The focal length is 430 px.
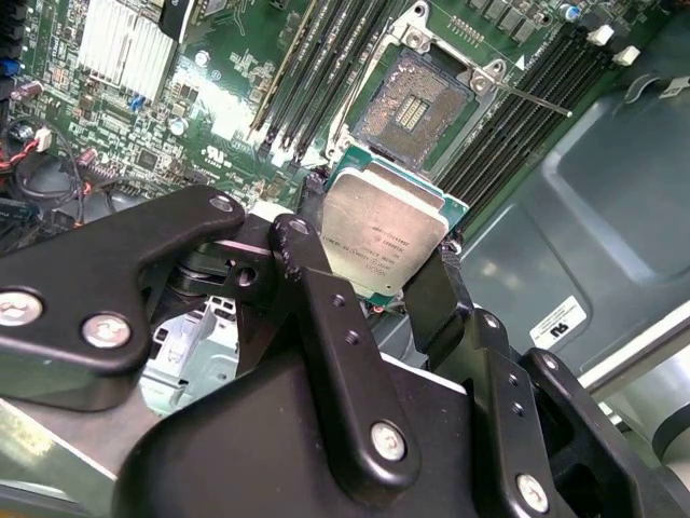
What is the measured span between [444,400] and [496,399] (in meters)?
0.01

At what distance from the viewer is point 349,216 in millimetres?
141

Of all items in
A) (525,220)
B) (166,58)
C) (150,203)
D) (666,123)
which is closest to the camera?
(150,203)

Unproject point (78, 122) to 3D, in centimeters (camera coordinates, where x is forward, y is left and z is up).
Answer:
(26.5, 16.7, 8.4)

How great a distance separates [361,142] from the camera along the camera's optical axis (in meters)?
0.27

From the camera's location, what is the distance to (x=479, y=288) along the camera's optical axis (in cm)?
28.1

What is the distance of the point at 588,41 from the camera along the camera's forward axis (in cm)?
23.2

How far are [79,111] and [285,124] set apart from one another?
12.7cm

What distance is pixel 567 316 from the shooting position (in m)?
0.21

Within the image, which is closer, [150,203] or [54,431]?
[54,431]

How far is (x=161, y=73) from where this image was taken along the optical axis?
0.792 ft

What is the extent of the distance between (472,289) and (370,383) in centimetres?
23.0

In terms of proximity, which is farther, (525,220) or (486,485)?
(525,220)

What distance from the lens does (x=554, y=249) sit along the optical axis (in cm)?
23.5

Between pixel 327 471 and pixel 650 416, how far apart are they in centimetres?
37.5

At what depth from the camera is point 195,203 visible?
0.329ft

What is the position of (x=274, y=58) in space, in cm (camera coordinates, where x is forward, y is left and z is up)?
(24.3, 4.0, 11.4)

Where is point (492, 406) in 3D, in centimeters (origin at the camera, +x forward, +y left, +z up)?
(8.4, -2.9, -3.0)

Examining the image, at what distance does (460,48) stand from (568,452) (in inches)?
8.50

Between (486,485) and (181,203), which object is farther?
(181,203)

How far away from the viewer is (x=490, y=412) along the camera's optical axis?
0.272ft

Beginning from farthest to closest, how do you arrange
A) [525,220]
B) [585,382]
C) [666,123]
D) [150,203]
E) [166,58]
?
[525,220]
[166,58]
[666,123]
[585,382]
[150,203]
